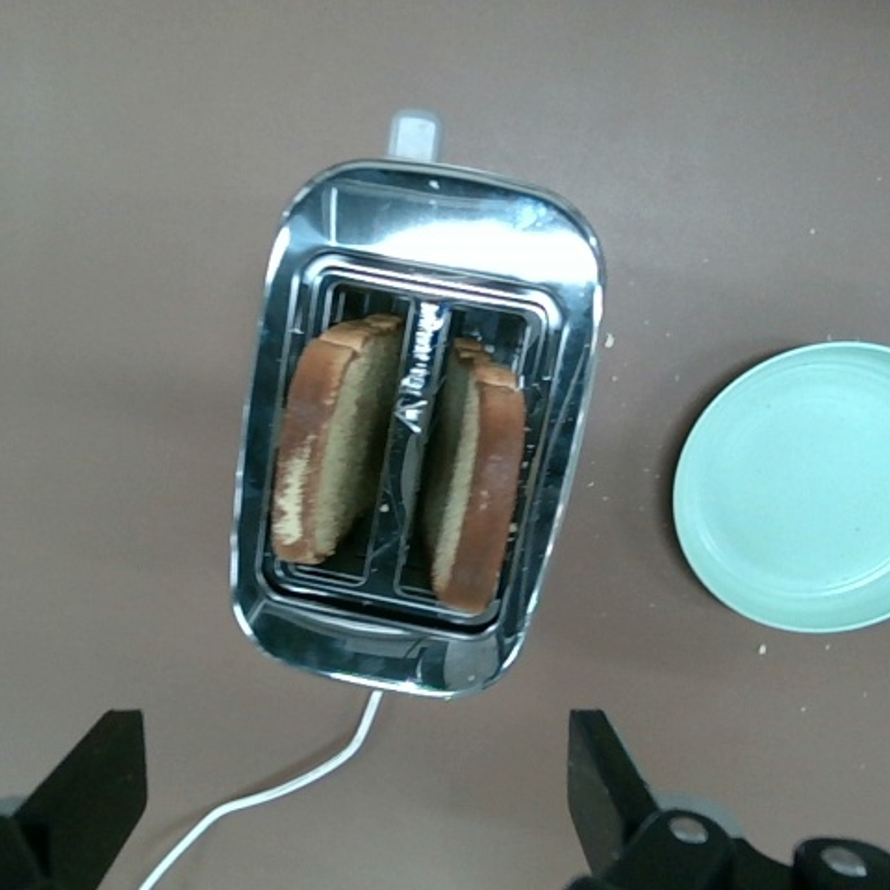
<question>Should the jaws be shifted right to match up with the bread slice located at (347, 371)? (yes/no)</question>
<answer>No.</answer>
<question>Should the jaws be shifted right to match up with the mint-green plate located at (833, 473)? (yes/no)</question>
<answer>Yes.</answer>
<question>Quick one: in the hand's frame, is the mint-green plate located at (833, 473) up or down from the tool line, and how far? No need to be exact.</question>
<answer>20 mm up.</answer>
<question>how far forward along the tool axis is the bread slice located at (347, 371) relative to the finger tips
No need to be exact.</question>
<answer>134 mm.</answer>
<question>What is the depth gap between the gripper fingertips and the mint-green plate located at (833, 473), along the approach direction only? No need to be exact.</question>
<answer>322 mm.</answer>
